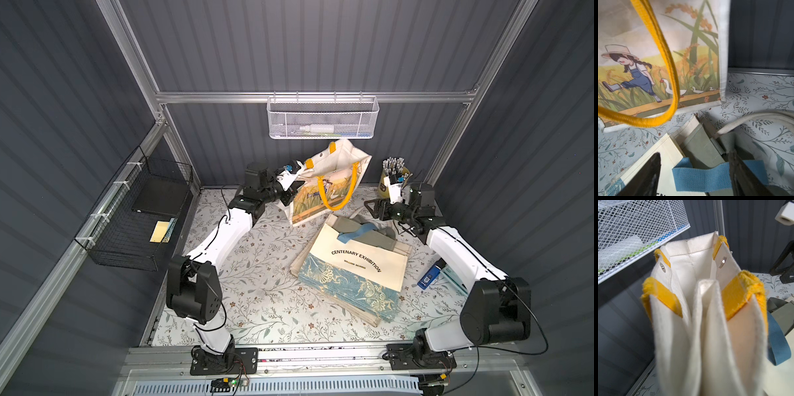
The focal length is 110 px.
how much to move the arm left or right and up or down so it lines up with the canvas bag at pixel <628, 67>
[metres]
Answer:
Left: 0.117 metres and up: 0.044 metres.
What is the forward (approach-axis) distance from the jaw tips to the canvas bag at pixel <628, 67>? [metres]
Answer:
0.126 metres.
Say how far the tool tip is from the folded bags at pixel <696, 147>. [metres]
Answer:
0.192 metres.
